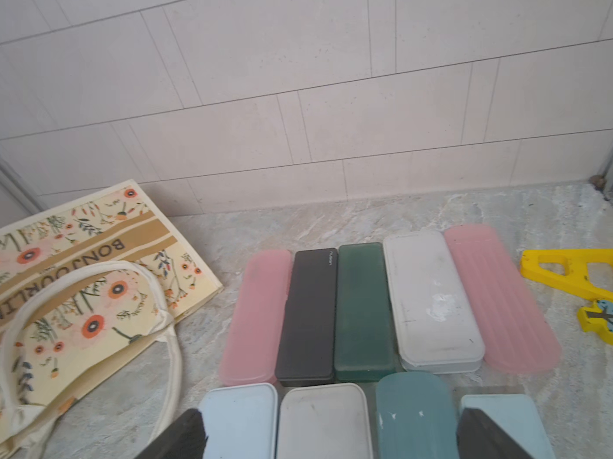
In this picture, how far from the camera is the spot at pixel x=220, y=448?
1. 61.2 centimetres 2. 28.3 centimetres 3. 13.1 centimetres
2. 28.3 centimetres
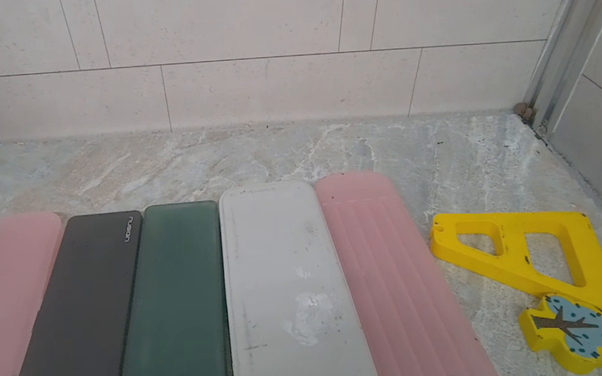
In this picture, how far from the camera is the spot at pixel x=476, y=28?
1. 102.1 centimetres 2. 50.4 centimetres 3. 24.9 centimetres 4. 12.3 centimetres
2. 50.4 centimetres
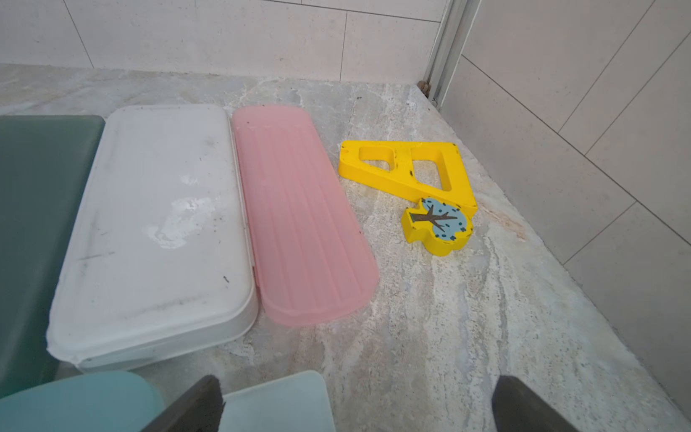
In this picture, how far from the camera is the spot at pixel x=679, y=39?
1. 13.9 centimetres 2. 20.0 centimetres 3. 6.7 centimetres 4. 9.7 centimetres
2. 20.0 centimetres
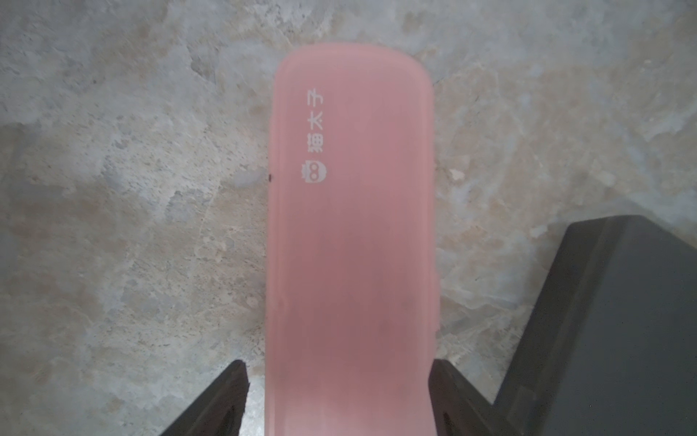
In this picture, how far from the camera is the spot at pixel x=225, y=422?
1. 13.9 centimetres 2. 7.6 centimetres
2. 7.6 centimetres
